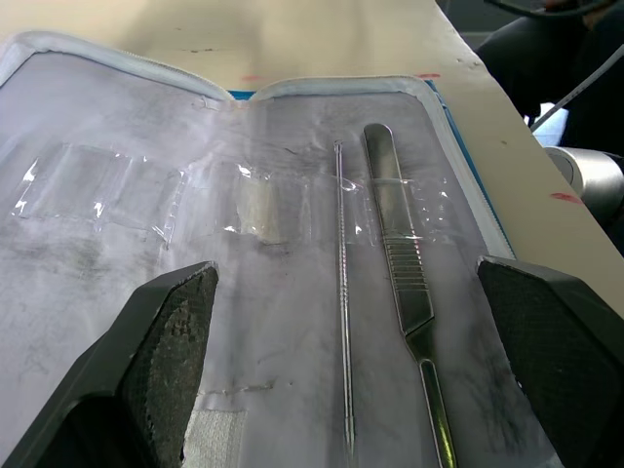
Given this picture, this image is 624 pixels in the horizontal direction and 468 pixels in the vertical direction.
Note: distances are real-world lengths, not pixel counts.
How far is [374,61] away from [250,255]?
15.5cm

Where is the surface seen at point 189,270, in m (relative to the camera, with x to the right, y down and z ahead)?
(-0.029, 0.009, 0.090)

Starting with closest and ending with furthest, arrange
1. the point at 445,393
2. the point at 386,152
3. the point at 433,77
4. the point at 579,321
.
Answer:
the point at 579,321 → the point at 445,393 → the point at 386,152 → the point at 433,77

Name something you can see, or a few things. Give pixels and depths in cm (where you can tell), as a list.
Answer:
- clear pockets (93, 188)
- thin probe (341, 293): 10.5 cm

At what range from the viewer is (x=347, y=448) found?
0.079 metres

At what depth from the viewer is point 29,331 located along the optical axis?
89mm

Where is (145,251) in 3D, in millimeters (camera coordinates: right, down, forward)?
(-47, 5, 109)

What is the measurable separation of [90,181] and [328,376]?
9.6cm

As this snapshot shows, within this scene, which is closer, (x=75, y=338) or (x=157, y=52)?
(x=75, y=338)

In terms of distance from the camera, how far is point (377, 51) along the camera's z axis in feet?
0.743

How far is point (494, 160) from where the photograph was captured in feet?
0.503

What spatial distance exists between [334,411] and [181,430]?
1.25 inches

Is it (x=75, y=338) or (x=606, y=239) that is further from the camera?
(x=606, y=239)

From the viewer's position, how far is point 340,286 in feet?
0.349

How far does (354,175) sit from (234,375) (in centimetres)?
8.0

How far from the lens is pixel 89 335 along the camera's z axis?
0.089 m

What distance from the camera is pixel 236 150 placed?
14.4 centimetres

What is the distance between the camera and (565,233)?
0.418 ft
